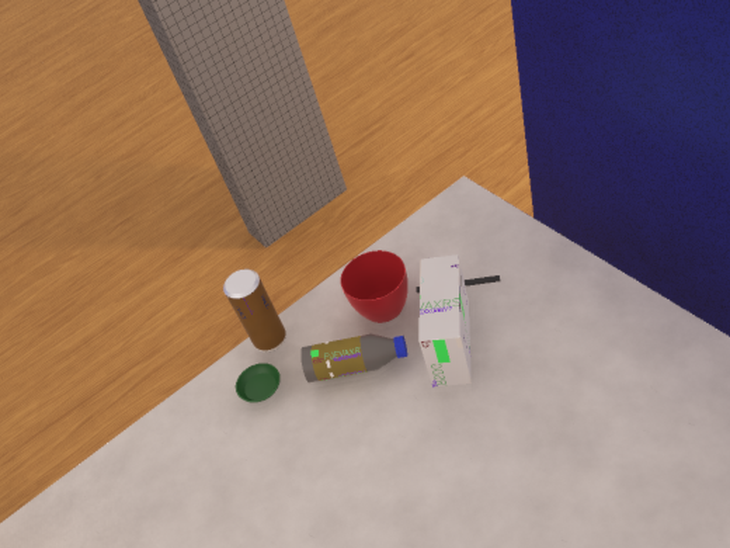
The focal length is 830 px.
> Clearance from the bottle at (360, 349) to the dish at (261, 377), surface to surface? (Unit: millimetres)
42 mm
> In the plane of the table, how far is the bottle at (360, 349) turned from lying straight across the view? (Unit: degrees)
3°
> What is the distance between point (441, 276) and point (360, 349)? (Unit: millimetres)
149 mm
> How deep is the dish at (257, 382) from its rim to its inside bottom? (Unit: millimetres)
11 mm
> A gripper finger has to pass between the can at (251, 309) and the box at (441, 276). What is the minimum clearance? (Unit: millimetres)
221 mm
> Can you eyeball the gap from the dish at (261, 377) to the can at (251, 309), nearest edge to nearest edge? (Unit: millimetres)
28 mm
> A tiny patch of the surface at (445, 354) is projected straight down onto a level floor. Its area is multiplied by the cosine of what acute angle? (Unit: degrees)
90°
